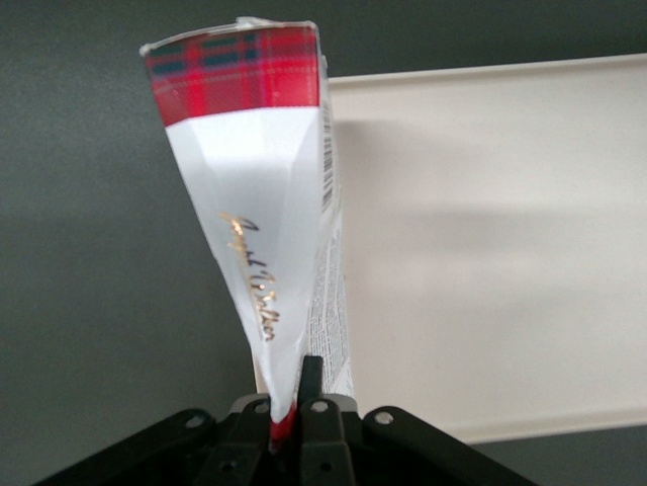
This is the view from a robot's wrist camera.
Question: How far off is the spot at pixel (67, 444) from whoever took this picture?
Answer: 0.298 metres

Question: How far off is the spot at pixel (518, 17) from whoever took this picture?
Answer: 0.254 metres

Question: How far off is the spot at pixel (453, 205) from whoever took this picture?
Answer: 0.276 metres

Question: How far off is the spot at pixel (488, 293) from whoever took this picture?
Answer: 0.291 metres

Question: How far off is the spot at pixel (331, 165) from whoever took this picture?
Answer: 0.133 metres

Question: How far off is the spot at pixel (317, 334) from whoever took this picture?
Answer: 0.164 metres

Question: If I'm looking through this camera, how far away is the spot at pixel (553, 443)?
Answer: 0.322 metres

